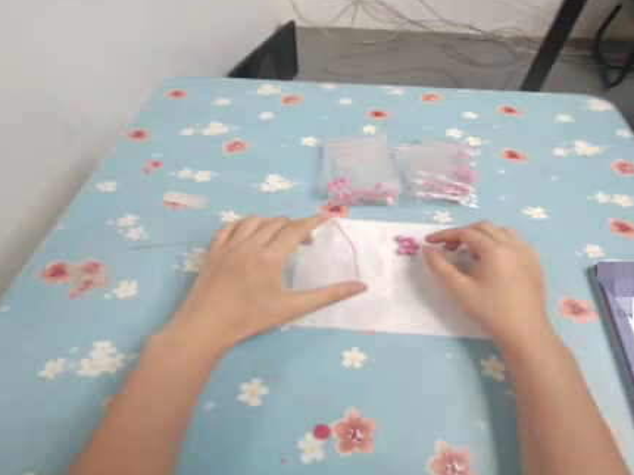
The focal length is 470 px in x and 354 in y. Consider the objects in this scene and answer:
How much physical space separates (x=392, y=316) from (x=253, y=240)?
0.138m

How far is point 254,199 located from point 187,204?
66mm

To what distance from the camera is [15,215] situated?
703 mm

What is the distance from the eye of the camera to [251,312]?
0.339 meters

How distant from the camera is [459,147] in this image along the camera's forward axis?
0.493 m

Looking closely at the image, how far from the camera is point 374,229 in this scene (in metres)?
0.441

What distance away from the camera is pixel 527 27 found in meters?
1.824

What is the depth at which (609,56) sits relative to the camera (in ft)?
5.479

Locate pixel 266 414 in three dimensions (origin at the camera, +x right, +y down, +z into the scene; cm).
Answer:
(-3.3, 15.2, 36.4)

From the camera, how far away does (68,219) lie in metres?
0.472

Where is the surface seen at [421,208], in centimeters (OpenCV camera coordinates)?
(10.2, -3.8, 46.0)

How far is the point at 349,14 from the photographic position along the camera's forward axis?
1.820 meters

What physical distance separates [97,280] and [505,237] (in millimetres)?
340

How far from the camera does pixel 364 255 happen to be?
1.412 feet

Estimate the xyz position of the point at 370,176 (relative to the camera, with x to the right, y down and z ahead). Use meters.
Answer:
(0.053, -0.081, 0.462)
